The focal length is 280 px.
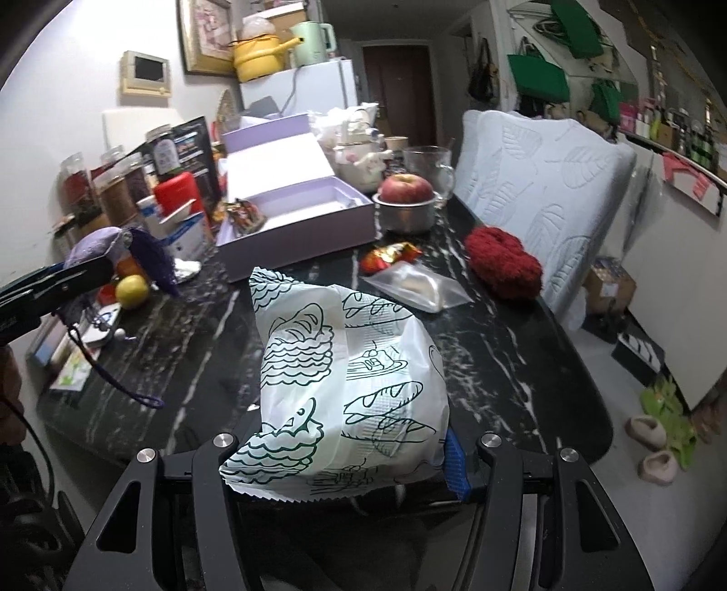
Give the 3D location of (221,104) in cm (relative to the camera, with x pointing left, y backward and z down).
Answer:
(42.1, -61.4, -63.3)

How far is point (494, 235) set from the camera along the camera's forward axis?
28.4 cm

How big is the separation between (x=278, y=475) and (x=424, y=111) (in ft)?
13.73

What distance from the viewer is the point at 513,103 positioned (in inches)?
51.58

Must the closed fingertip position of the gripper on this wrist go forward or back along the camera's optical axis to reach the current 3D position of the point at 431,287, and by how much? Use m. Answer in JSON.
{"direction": "forward", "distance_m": 0.109}

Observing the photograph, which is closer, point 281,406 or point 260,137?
point 281,406

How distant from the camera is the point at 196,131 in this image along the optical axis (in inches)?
18.50

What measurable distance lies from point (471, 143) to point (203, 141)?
902 millimetres

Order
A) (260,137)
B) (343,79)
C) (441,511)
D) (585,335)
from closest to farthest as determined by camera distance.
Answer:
(441,511)
(260,137)
(343,79)
(585,335)

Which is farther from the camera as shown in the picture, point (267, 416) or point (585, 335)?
point (585, 335)

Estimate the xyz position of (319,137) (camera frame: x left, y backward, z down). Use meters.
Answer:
(0.093, -0.584, -0.421)

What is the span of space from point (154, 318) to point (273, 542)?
1.107ft

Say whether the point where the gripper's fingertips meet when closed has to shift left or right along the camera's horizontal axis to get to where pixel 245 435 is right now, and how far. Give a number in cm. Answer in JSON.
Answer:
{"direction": "left", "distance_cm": 3.7}

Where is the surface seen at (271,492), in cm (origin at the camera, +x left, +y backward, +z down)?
(2.5, -6.5, 5.2)

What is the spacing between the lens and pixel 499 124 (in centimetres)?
46.9

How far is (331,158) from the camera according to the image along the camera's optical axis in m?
0.64

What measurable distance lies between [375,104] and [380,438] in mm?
745

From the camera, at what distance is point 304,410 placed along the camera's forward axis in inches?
3.02

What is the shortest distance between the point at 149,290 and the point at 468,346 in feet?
1.58

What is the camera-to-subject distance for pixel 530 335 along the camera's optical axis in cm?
22.7

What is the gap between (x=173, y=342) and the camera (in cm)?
27.9

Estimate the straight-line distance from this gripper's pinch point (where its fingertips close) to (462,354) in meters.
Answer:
0.13

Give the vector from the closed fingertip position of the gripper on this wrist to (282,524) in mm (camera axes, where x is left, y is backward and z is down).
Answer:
(49, -6, 99)

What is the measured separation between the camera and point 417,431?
77 millimetres

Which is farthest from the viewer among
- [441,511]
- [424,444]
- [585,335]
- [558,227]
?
[585,335]

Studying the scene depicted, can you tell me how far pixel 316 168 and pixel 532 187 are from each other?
0.43 m

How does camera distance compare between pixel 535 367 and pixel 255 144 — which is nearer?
pixel 535 367
